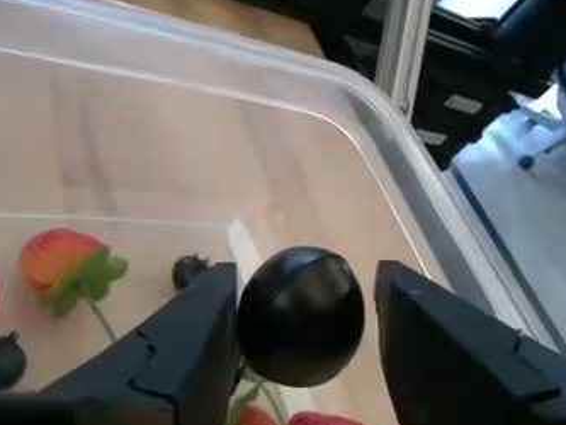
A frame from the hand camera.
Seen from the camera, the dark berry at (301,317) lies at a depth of 99 mm.
